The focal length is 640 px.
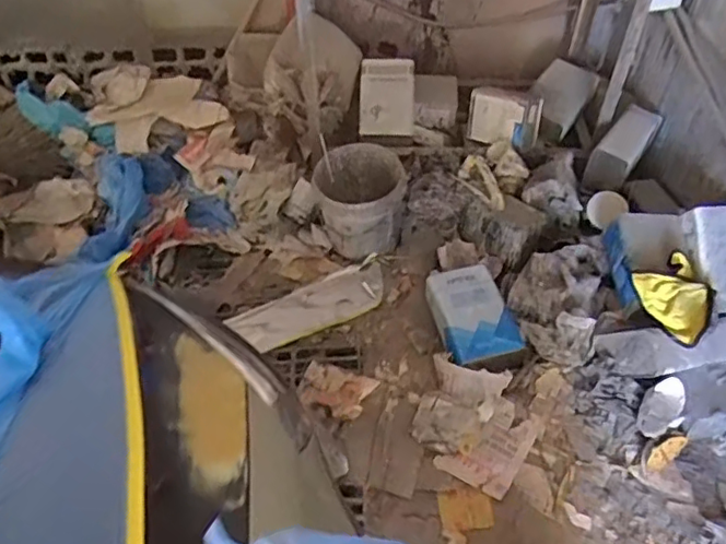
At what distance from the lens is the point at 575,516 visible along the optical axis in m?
1.437

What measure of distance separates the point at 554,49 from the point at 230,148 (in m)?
1.234

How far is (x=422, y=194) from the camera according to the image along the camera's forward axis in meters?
1.911

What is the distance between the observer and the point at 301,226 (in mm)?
1989

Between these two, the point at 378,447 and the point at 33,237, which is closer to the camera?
the point at 378,447

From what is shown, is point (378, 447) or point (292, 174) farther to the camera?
point (292, 174)

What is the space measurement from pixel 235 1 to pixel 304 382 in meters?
1.376

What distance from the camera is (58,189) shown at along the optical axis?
224.6cm

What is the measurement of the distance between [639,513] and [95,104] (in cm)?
217.6

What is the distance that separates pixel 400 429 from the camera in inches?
63.06

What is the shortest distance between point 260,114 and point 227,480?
62.40 inches

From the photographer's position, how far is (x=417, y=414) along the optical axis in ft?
5.307

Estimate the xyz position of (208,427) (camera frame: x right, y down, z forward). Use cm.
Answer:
(-18.1, 18.2, 74.6)

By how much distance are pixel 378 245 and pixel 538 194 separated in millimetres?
486

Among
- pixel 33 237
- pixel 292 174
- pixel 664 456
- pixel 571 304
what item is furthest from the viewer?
pixel 33 237

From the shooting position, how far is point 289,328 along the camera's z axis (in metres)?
1.786

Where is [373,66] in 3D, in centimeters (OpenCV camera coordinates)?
(3.3, -65.6, 202.8)

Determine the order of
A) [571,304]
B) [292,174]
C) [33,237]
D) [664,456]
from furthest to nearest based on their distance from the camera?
[33,237] > [292,174] > [571,304] > [664,456]

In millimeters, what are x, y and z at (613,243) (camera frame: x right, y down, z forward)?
(636, -73, 1614)

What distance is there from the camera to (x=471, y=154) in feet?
6.610

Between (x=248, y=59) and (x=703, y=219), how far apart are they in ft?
5.288

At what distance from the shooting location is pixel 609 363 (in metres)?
1.518

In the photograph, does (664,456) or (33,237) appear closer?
(664,456)
